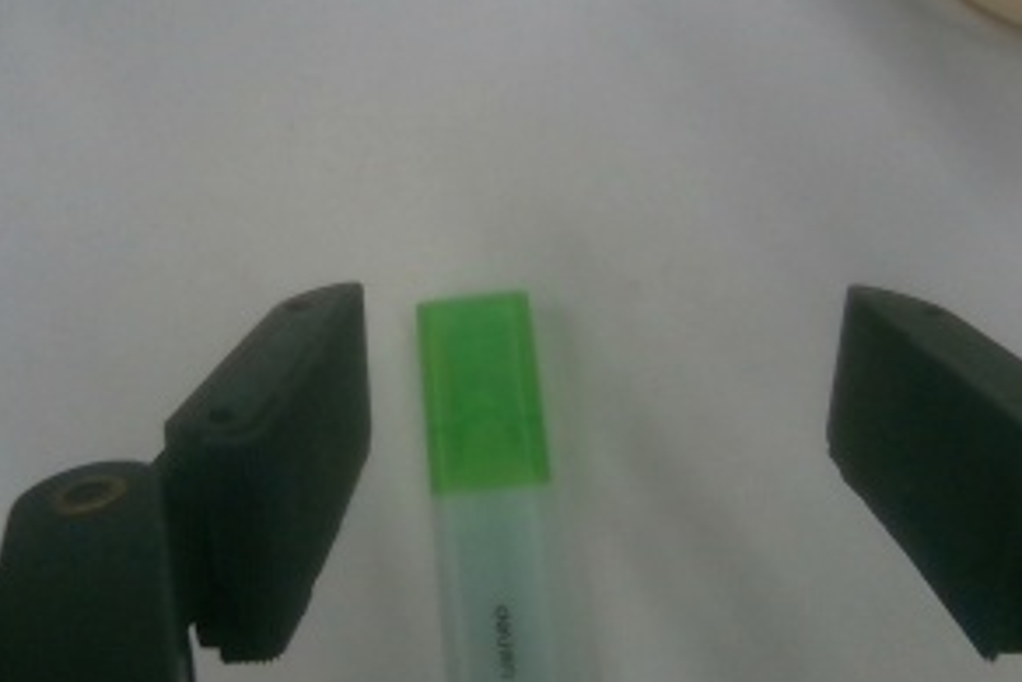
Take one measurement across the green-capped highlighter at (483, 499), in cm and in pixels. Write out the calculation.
Actual size ≈ 2.2 cm
Opposite edges: (436, 504), (552, 494)
Apparent size = √((552 - 436)² + (504 - 494)²) = 116 px
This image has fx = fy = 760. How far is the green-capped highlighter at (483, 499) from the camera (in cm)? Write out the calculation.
Distance = focal length · actual size / apparent size = 760 · 2.2 / 116 = 14.4 cm
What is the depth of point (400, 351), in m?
0.172
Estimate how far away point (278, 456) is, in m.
0.071
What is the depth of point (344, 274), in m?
0.177
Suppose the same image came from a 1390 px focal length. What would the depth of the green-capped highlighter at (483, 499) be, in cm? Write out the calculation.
Distance = focal length · actual size / apparent size = 1390 · 2.2 / 116 = 26.4 cm
